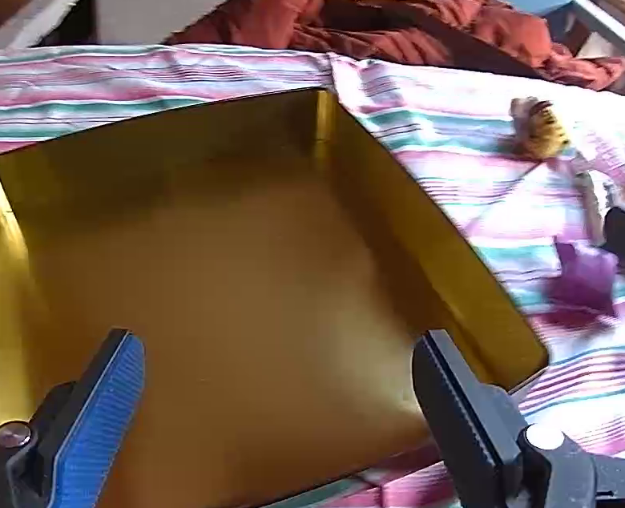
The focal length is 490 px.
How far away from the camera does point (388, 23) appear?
2.094 feet

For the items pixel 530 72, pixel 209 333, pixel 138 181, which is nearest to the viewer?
pixel 209 333

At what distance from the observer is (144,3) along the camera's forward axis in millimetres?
930

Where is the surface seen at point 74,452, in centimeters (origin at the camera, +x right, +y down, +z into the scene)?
(-4.5, 3.9, 8.2)

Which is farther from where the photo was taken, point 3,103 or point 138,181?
point 3,103

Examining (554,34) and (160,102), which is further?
(554,34)

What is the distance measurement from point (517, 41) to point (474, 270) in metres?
0.538

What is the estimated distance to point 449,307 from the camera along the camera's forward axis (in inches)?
11.65

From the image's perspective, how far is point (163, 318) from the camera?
0.923 feet

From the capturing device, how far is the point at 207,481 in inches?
8.57

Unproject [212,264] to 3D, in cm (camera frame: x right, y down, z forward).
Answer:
(-6.4, 0.7, 31.3)

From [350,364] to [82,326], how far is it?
0.159 metres

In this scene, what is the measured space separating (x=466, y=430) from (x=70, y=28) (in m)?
1.175

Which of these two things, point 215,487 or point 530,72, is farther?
point 530,72

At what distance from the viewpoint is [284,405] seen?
0.250 meters

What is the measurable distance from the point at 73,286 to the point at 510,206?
0.328m

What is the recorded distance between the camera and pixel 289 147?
1.299 feet

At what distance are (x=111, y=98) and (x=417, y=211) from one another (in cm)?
33.0

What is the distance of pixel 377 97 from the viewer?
19.12 inches

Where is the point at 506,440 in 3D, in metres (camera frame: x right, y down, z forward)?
(0.038, 0.037, 0.086)

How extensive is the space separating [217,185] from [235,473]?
216 millimetres

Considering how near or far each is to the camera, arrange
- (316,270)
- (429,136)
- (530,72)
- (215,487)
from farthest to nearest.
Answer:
(530,72), (429,136), (316,270), (215,487)

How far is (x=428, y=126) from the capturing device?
1.456 ft
